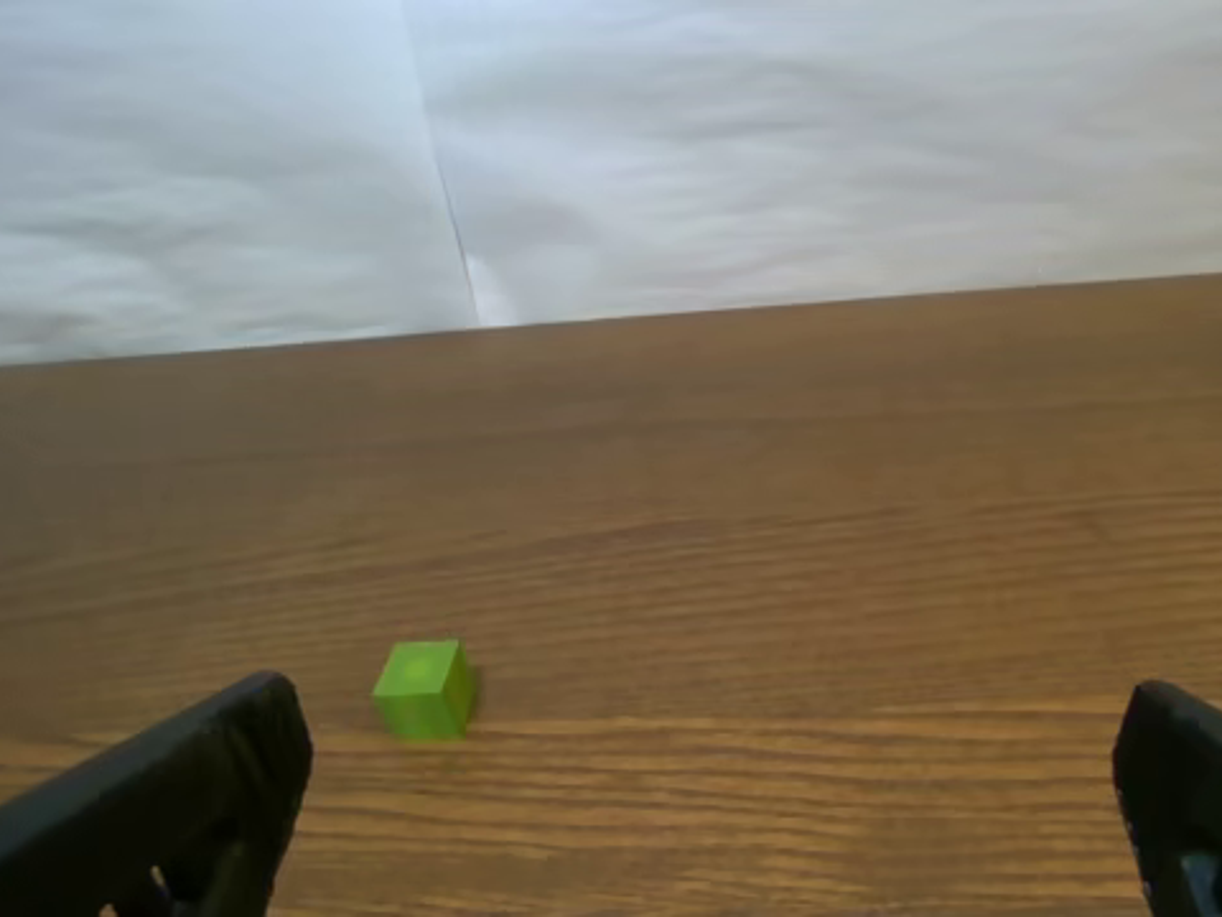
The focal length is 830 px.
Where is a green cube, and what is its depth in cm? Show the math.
Position in the image: (423, 686)
Edge pixels: (375, 689), (474, 689)
Span in pixels = 474 - 375 = 99 px
True span: about 3.6 cm
Distance = focal length * true span / span in pixels = 830 * 3.6 / 99 = 30.2 cm
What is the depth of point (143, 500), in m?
0.488
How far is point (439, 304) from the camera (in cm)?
65.0
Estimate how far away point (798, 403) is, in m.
0.504
